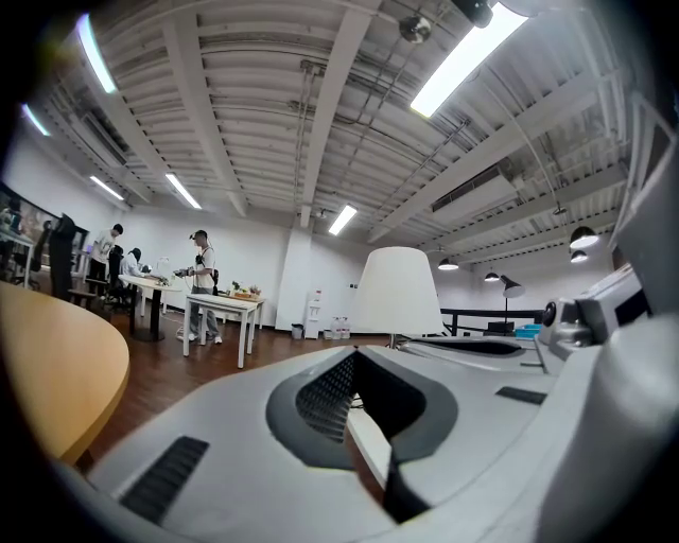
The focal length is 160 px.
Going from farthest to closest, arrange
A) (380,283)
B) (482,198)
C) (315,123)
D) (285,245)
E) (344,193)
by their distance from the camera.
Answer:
(285,245)
(344,193)
(482,198)
(315,123)
(380,283)

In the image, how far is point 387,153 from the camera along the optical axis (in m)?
1.905

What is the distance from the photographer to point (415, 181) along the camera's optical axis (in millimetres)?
2376

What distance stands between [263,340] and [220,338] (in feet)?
2.571

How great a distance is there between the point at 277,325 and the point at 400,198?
3738 millimetres

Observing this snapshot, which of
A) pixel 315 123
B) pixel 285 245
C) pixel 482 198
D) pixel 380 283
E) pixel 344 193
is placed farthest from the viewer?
pixel 285 245

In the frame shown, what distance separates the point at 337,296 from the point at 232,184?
11.099 feet

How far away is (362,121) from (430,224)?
289.8cm

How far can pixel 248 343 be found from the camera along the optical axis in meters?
1.984

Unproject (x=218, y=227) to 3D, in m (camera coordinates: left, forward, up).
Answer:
(3.200, 3.154, 0.974)

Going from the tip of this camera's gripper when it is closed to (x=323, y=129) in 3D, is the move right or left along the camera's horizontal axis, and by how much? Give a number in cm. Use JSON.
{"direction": "left", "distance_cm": 29.5}

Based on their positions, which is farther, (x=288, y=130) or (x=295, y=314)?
(x=295, y=314)

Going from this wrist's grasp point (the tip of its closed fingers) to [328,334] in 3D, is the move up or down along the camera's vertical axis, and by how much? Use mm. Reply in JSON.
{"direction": "down", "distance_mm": 1480}

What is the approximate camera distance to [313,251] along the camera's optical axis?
387.6cm

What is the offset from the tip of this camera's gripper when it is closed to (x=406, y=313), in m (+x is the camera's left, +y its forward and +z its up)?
(-0.096, 0.169, -0.031)

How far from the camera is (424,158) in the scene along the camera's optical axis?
73.58 inches

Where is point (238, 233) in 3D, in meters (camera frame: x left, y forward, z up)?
(2.703, 3.344, 0.817)

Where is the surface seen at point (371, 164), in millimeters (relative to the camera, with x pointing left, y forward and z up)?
(-322, 2153, 1550)

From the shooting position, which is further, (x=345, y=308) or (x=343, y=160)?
(x=345, y=308)

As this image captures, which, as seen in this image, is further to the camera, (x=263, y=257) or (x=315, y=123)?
(x=263, y=257)

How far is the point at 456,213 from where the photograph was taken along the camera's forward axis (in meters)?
2.524

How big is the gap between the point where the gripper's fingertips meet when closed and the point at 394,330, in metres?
0.186

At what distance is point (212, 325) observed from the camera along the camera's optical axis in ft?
6.332

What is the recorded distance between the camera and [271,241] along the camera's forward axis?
362.9 centimetres

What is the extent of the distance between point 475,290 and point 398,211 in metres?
4.447

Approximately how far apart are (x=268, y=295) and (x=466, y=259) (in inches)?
240.91

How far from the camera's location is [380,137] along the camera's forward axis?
5.467 ft
